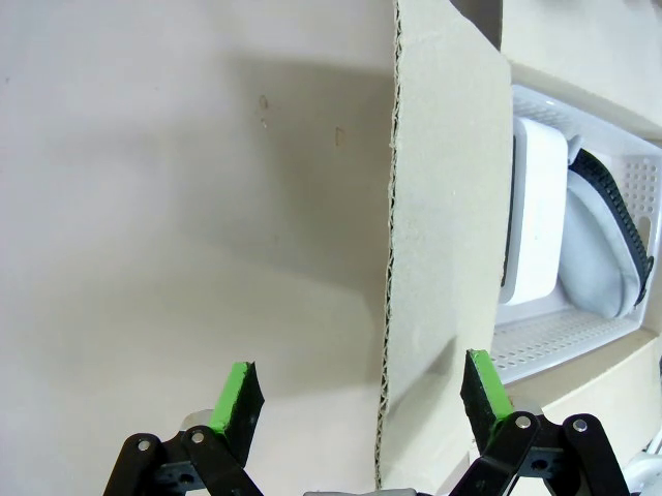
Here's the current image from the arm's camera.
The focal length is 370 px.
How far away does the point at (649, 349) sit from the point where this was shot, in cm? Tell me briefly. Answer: Measured from the camera, the point at (649, 349) is 34.6 cm away.
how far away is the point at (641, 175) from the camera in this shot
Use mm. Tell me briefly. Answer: Along the camera's viewing axis, the point at (641, 175) is 357 mm out.
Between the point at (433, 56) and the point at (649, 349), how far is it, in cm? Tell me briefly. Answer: A string stretched from the point at (649, 349) to the point at (433, 56) would measure 46.4 cm.
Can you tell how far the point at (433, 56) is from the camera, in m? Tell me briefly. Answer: The point at (433, 56) is at a depth of 0.109 m.
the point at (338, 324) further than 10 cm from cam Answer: Yes
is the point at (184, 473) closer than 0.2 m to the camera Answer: Yes
